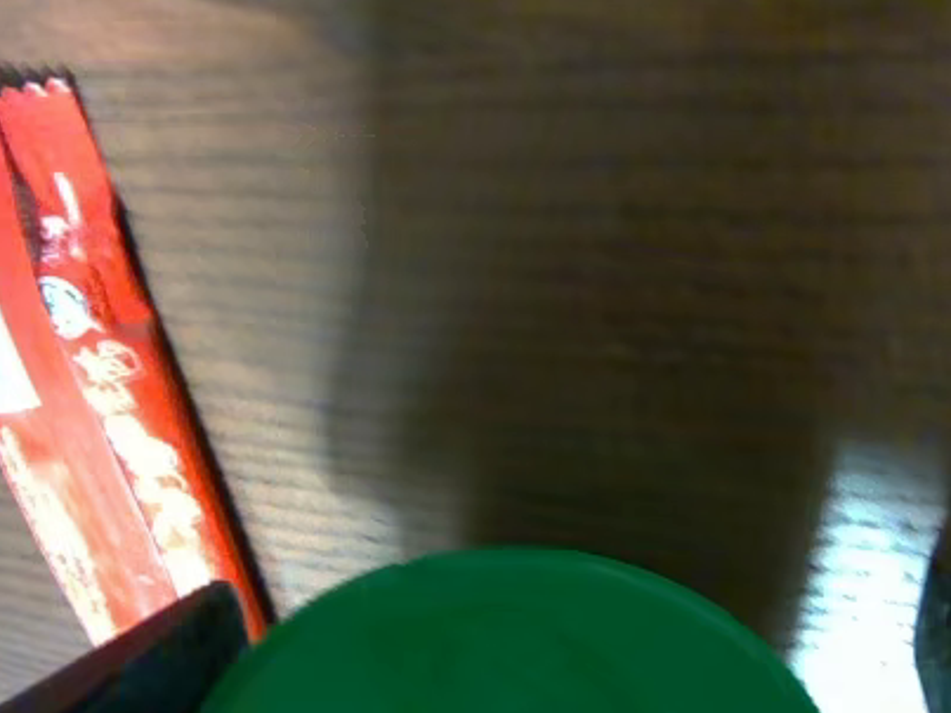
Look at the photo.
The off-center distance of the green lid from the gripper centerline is 8 millimetres left.
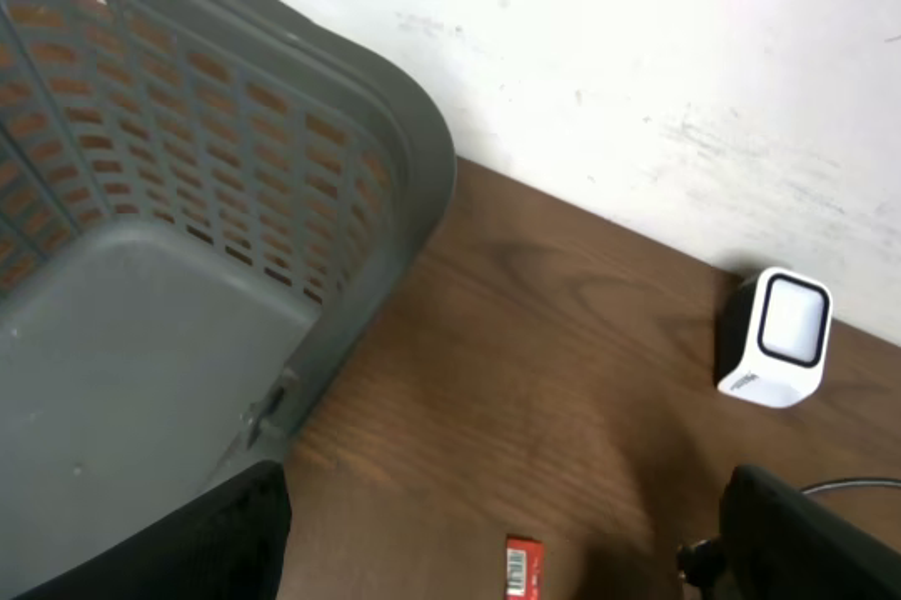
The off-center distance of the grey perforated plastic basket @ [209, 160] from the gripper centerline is 205 millimetres left.
